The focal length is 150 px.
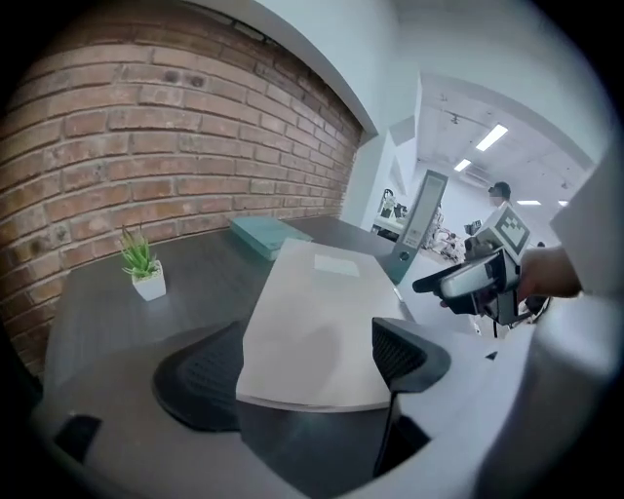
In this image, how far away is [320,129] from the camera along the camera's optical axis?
604mm

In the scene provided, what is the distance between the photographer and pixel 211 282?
0.253 meters

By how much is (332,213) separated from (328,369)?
1054mm

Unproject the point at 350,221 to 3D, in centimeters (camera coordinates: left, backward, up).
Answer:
(-34.3, -117.1, 23.0)

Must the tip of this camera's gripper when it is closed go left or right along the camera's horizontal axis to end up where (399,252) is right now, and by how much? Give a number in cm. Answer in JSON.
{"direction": "right", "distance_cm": 24.7}

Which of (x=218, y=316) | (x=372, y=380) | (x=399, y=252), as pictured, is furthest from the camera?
(x=399, y=252)

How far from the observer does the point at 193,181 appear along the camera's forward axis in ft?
1.073

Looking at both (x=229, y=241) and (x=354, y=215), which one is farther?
(x=354, y=215)

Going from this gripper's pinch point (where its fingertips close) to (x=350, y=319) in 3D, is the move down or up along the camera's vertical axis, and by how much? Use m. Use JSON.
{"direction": "down", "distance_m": 0.036}

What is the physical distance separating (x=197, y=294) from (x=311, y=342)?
21.4 cm

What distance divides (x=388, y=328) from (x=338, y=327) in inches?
4.36

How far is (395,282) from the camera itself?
39.2 cm

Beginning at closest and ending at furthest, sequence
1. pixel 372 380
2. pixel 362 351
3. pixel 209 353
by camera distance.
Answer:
pixel 209 353, pixel 372 380, pixel 362 351

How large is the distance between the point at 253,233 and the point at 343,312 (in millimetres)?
328

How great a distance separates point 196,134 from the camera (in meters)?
0.272

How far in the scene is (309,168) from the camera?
2.218ft

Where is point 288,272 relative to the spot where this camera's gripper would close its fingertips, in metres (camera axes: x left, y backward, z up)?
(0.042, -0.129, 0.016)

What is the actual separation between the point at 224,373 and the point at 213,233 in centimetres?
46.9

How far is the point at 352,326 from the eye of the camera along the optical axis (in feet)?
0.548

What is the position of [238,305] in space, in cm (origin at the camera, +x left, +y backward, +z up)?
(11.8, -22.5, -9.4)

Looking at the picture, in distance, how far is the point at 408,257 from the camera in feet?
1.198

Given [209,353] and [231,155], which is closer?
[209,353]

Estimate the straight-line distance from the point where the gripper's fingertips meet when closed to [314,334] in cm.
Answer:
5.5

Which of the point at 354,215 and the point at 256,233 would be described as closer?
the point at 256,233

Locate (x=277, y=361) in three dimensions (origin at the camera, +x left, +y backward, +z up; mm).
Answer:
(29, -115, -103)

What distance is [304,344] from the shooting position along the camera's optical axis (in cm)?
13.6

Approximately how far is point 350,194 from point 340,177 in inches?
7.79
